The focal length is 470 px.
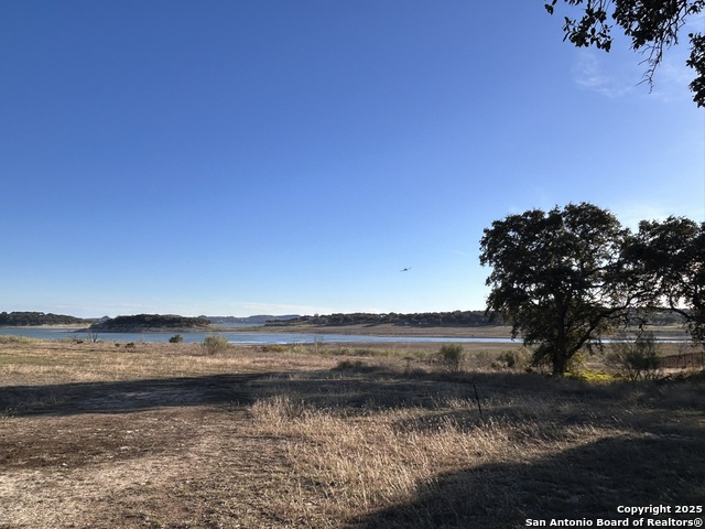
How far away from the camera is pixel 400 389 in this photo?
23.5 meters

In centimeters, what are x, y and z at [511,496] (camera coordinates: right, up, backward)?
(224, -327, -668)

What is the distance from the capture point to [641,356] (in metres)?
28.8

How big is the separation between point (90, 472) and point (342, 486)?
15.7 feet

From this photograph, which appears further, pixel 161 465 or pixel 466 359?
pixel 466 359

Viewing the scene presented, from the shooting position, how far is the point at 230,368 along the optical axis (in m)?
36.0

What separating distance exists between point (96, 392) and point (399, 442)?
16018 millimetres

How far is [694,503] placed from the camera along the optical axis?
6090mm

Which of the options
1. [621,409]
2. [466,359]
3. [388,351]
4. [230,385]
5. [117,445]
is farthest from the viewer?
[388,351]

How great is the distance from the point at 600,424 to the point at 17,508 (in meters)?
13.1

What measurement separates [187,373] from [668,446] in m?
28.2

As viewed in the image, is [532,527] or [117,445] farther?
[117,445]

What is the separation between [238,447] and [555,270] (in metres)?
24.5

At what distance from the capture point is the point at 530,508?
632 cm

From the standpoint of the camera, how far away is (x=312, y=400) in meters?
18.3

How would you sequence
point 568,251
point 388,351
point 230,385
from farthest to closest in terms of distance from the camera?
1. point 388,351
2. point 568,251
3. point 230,385

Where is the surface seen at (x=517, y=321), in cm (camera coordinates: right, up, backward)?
(1154, -398, -3319)

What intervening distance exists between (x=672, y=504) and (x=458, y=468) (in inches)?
128

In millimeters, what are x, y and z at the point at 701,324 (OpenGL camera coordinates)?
(19857, -3419, -26969)

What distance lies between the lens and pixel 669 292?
89.5 ft

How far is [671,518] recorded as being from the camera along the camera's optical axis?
5.57 m

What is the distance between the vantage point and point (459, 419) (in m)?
13.9

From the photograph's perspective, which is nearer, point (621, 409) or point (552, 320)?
point (621, 409)
